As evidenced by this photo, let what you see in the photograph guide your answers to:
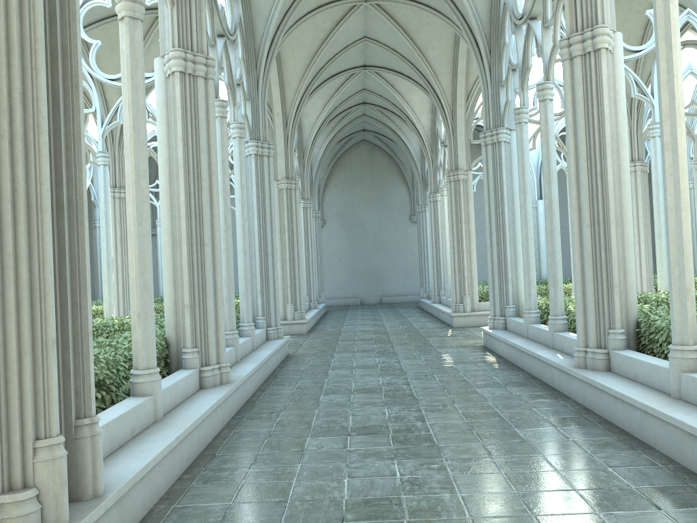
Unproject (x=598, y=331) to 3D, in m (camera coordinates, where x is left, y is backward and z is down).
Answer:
(-2.74, -6.60, 0.77)

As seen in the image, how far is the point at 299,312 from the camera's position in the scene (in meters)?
15.9

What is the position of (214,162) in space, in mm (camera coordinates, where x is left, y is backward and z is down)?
(1525, -6848, -1124)

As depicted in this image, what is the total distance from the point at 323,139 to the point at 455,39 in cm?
939

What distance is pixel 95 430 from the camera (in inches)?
133

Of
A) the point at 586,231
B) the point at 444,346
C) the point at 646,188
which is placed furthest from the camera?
the point at 646,188

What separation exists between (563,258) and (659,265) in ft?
58.1

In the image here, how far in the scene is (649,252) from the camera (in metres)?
15.8

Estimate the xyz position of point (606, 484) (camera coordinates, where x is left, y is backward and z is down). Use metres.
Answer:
(-1.78, -4.17, 1.54)

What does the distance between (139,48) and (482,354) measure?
25.0ft

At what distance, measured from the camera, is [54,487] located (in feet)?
9.69

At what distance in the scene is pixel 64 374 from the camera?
3329 mm

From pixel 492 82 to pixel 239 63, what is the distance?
15.4ft

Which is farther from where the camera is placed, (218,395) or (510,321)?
(510,321)

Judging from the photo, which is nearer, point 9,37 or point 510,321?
point 9,37

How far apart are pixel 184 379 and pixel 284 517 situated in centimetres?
253

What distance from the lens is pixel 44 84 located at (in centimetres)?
305

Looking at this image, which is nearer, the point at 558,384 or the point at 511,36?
the point at 558,384

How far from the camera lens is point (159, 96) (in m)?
6.80

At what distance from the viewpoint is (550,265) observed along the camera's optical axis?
842 cm

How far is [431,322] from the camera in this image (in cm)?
1731

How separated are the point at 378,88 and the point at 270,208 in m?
10.1

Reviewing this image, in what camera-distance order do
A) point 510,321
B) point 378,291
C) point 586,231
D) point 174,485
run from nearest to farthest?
point 174,485 < point 586,231 < point 510,321 < point 378,291
